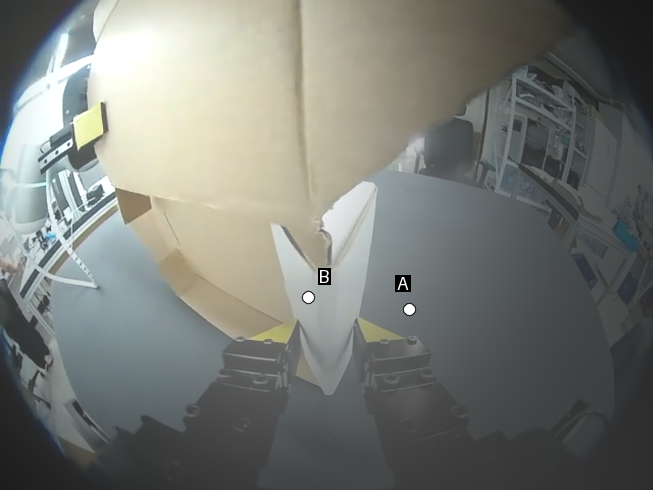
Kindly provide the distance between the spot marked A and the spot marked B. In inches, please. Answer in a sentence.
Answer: The real-world distance between the spot marked A and the spot marked B is approximately 5.6 inches.
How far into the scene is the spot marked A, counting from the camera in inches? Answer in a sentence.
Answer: In camera coordinates, the spot marked A has a depth of 7.3 inches.
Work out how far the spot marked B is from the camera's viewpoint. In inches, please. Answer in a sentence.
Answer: The image puts the spot marked B at a depth of 3.0 inches.
